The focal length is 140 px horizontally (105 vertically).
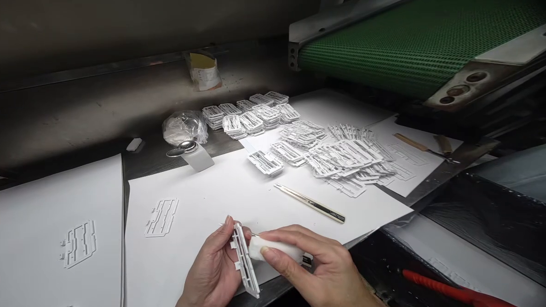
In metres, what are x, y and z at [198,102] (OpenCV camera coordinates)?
(-0.238, -0.216, 0.425)

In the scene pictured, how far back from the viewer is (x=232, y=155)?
1.253 feet

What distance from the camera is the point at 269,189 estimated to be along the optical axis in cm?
31.6

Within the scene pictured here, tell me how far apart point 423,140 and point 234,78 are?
22.19 inches

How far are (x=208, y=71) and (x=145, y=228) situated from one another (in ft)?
1.504

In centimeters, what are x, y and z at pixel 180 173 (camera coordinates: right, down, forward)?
(-23.0, 6.5, 32.5)

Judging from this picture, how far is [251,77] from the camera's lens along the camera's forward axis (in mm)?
463

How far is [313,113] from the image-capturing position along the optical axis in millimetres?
651

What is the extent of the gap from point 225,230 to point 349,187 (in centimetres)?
26.1

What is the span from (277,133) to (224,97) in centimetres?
24.6

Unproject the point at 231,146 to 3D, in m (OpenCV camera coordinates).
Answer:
(-0.124, -0.026, 0.409)

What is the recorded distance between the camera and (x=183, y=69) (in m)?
0.322

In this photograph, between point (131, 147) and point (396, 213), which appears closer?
point (396, 213)

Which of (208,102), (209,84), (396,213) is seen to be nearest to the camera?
(396,213)

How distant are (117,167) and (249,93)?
51.4 cm

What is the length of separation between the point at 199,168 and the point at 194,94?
293 mm

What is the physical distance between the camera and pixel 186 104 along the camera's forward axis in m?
0.405

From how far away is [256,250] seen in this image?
154 mm

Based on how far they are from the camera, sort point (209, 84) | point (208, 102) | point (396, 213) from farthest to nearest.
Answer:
point (208, 102)
point (209, 84)
point (396, 213)

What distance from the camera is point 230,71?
40.5cm

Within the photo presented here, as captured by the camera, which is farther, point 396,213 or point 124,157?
point 124,157

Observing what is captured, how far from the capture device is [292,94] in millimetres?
632
